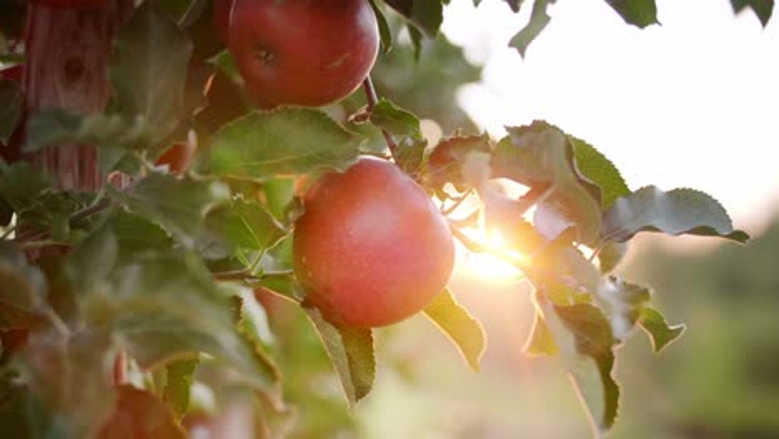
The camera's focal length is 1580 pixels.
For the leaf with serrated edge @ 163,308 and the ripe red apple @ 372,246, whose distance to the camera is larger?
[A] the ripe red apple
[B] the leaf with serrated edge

[A] the ripe red apple

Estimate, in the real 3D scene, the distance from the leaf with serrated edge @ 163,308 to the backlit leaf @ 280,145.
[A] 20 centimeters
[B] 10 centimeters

[B] 10 centimeters

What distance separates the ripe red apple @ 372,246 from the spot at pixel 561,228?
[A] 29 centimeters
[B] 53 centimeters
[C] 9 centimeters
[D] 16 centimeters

[C] 9 centimeters

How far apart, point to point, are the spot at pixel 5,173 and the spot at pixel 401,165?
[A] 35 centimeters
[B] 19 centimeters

[B] 19 centimeters

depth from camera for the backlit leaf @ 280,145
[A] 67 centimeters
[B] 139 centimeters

[A] 67 centimeters

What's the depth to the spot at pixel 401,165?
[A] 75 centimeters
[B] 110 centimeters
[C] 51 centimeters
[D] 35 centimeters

[A] 75 centimeters

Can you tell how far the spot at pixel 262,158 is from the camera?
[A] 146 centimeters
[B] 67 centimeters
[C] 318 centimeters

[B] 67 centimeters

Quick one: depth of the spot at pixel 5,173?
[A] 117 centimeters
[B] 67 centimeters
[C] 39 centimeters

[B] 67 centimeters

